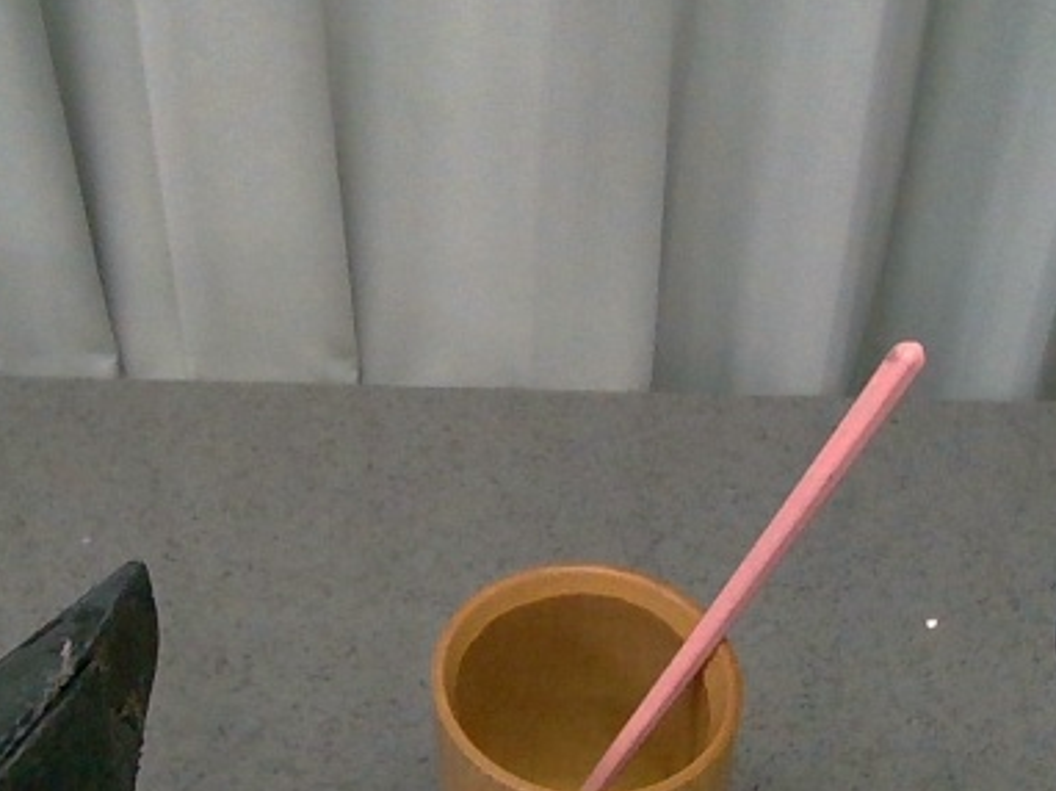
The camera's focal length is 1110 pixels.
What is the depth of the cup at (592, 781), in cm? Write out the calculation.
Real size ≈ 7.3 cm
Edge pixels: (440, 781), (725, 781)
Apparent size = 725 - 440 = 285 px
Distance from the camera = focal length · real size / apparent size = 1110 · 7.3 / 285 = 28.4 cm
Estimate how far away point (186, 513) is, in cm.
54.3
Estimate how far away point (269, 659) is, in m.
0.463
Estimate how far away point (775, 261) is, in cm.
61.6
